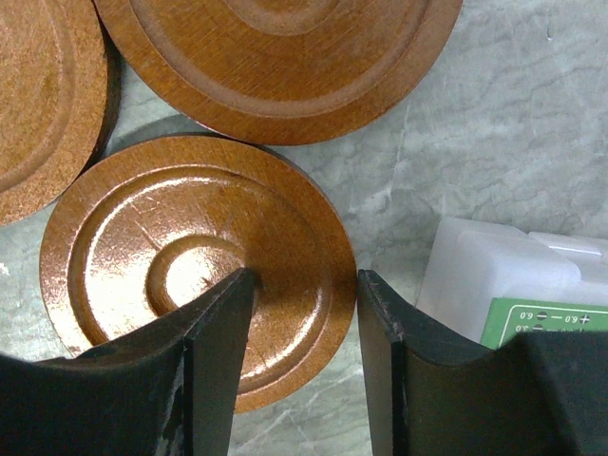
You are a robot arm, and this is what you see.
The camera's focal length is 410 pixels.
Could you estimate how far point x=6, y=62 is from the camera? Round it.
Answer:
The depth is 0.12 m.
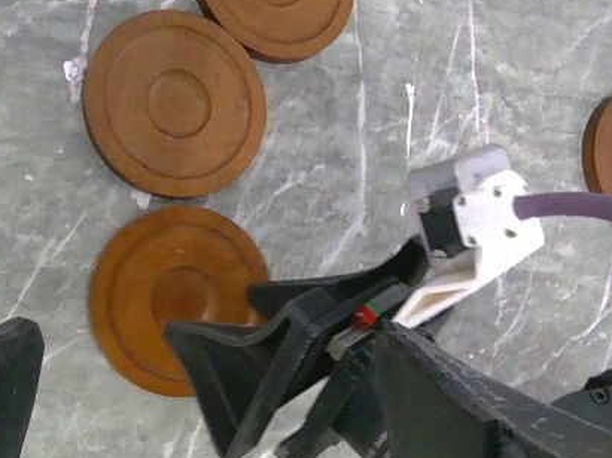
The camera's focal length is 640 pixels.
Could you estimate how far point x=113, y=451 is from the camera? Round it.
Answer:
The depth is 0.35 m.
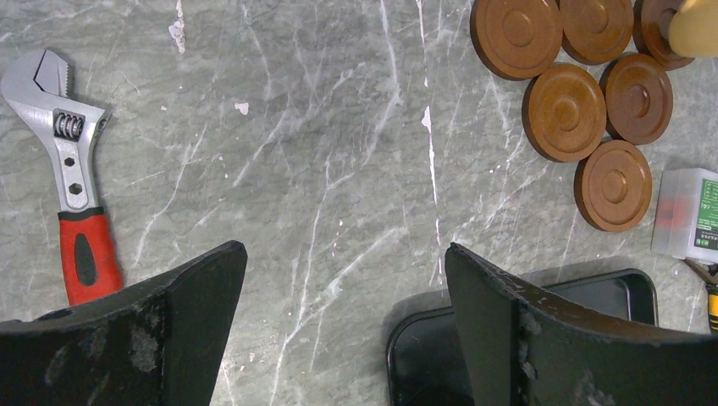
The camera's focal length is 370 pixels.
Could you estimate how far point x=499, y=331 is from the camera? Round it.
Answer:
The depth is 0.09 m.
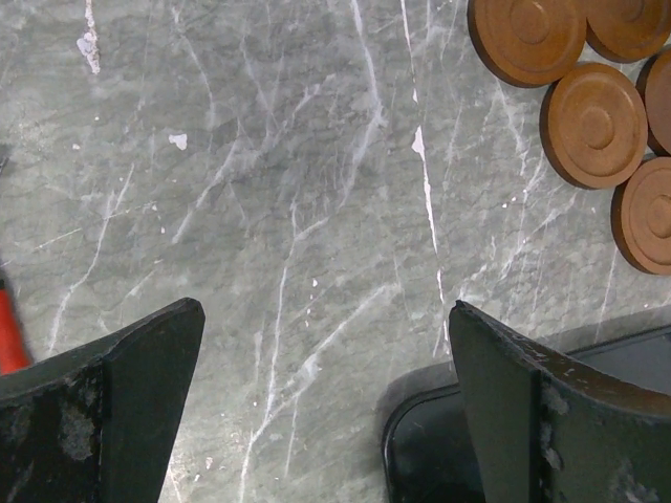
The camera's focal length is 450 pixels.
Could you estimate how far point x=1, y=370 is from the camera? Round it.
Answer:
The depth is 0.27 m.
